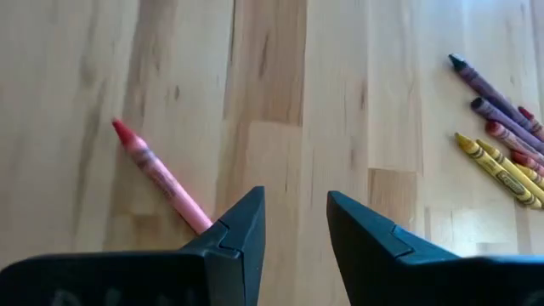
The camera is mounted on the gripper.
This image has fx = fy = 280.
**Question:** Suppose a sheet of paper hides the photo's right half. Would most of the purple crayon at (467, 72) be hidden?
**Answer:** Yes.

**Question:** If the arm is centered on the pink crayon at (150, 164) and needs to be centered on the yellow Crayola crayon at (529, 174), does it move right or left in the camera view?
**Answer:** Right.

**Question:** Sweeping a vertical line from the image's left edge toward its right, would it reach the purple crayon at (467, 72) before the pink crayon at (150, 164)?
**Answer:** No.

**Question:** Which would a lidar pulse from the camera bounce back from later: the pink crayon at (150, 164) or the yellow Crayola crayon at (529, 174)?
**Answer:** The yellow Crayola crayon.

**Question:** If a printer prints this photo starting from its top edge, which of the yellow Crayola crayon at (529, 174) or the purple crayon at (467, 72) gets printed first?
**Answer:** The purple crayon.

**Question:** Discarding the one that sits higher in the picture, which of the purple crayon at (467, 72) or the yellow Crayola crayon at (529, 174) is kept?
**Answer:** The yellow Crayola crayon.

